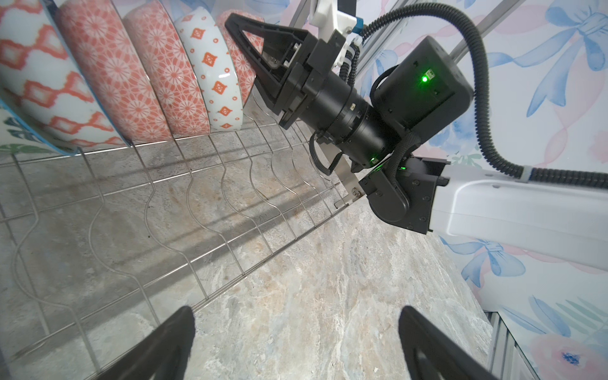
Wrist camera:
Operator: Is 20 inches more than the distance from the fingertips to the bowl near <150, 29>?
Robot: yes
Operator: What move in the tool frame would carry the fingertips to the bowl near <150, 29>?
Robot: left: 4.5 inches / up: 4.8 inches / forward: 5.7 inches
